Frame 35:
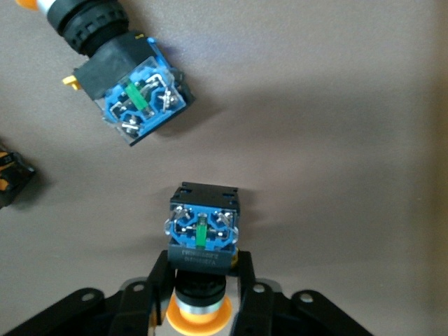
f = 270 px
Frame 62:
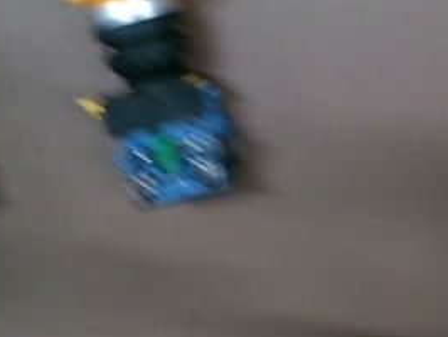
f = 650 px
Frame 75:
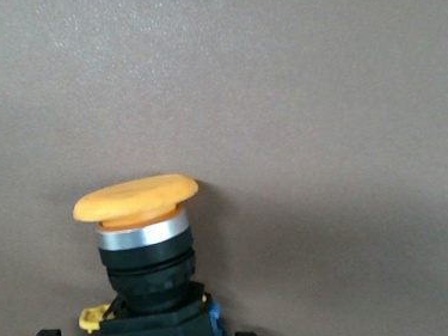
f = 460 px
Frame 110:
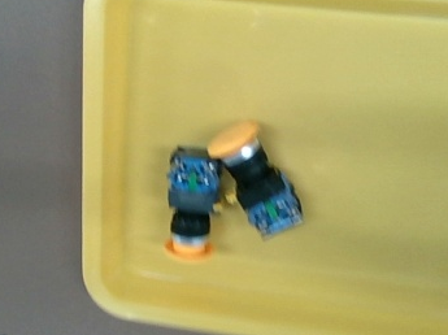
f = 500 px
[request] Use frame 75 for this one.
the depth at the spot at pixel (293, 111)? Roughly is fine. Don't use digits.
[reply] Sixteen centimetres
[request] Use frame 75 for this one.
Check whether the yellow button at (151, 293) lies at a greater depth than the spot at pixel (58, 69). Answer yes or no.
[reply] No
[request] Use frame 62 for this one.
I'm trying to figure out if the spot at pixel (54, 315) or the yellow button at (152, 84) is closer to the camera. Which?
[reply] The yellow button at (152, 84)
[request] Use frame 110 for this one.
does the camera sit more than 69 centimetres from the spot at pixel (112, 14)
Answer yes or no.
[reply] No
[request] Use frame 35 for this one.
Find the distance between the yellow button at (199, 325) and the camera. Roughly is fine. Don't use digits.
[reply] Fourteen centimetres
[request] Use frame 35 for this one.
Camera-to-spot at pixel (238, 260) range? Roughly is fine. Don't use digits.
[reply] Fourteen centimetres
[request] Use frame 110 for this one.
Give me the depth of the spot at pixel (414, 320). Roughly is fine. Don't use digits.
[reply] Forty centimetres
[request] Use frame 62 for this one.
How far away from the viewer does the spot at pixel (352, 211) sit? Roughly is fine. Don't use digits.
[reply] Twenty-three centimetres
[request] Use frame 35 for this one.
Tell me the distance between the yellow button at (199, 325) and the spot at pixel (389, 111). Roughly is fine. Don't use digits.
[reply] Fifteen centimetres
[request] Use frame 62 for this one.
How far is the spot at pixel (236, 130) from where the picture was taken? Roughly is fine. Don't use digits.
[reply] Twenty-four centimetres
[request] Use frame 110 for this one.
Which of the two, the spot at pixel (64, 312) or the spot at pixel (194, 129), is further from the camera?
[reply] The spot at pixel (64, 312)
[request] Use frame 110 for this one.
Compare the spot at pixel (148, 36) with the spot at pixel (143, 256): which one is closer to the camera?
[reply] The spot at pixel (148, 36)
